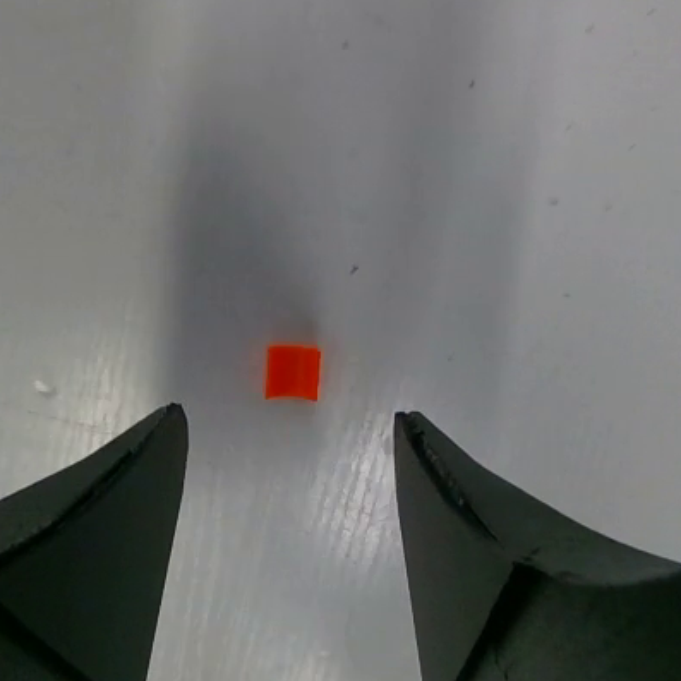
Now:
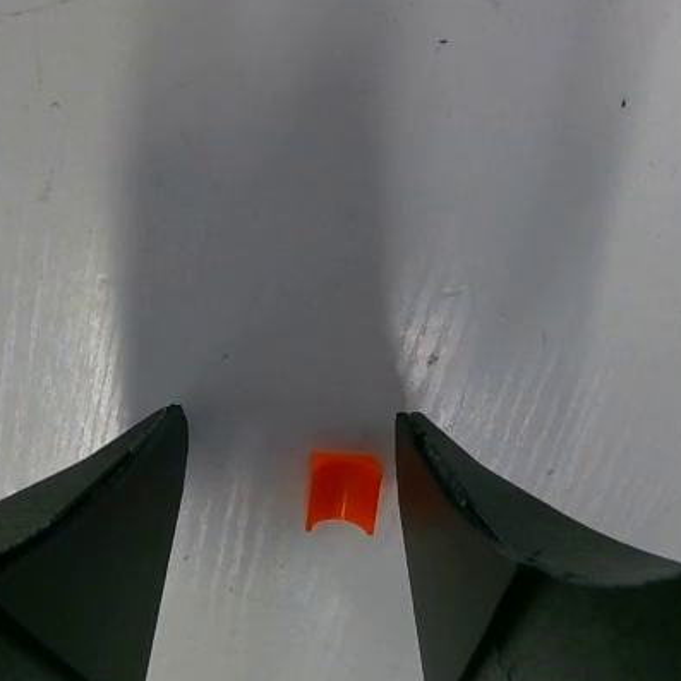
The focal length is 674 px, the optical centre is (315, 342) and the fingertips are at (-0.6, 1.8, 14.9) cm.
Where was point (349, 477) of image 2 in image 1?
[298, 363]
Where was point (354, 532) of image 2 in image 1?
[303, 403]
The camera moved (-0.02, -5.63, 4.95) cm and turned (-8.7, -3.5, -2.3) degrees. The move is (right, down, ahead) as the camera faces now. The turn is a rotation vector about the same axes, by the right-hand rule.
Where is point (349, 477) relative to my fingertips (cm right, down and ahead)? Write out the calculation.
In image 1: (298, 363)
Lens distortion: small
With the camera's turn undone = (298, 363) rotated by (8.7, 3.5, 2.3) degrees = (341, 260)
Disparity in y = 260 - 477 = -217 px
Pixels from centre = 260 - 342 = -82 px
Depth = (focal length * move down - pixels from centre * move ahead) / disparity = (674 * (-5.63) - (-82) * 4.95) / (-217) = (-3794.62 - (-405.9)) / (-217) = -3388.72 / (-217) = 15.6 cm
Right of the camera = (x - centre x) * depth / focal length = (349 - 315) * 15.6 / 674 = 0.8 cm
Down from the camera = (y - centre y) * depth / focal length = (477 - 342) * 15.6 / 674 = 3.1 cm
From the fingertips = (right, down, depth) - fingertips = (0.8, 3.1, 15.6) - (-0.6, 1.8, 14.9) = (1.4, 1.3, 0.7) cm
Would the fingertips close on that exact spot? maybe
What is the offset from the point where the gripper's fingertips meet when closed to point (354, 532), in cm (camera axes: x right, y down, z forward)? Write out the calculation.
In image 1: (303, 403)
Lens distortion: small
With the camera's turn undone = (303, 403) rotated by (8.7, 3.5, 2.3) degrees = (344, 301)
Disparity in y = 301 - 532 = -231 px
Pixels from centre = 301 - 342 = -41 px
Depth = (focal length * move down - pixels from centre * move ahead) / disparity = (674 * (-5.63) - (-41) * 4.95) / (-231) = (-3794.62 - (-202.95)) / (-231) = -3591.67 / (-231) = 15.5 cm
Right of the camera = (x - centre x) * depth / focal length = (354 - 315) * 15.5 / 674 = 0.9 cm
Down from the camera = (y - centre y) * depth / focal length = (532 - 342) * 15.5 / 674 = 4.4 cm
From the fingertips = (right, down, depth) - fingertips = (0.9, 4.4, 15.5) - (-0.6, 1.8, 14.9) = (1.5, 2.6, 0.6) cm
Would the fingertips close on that exact spot? no
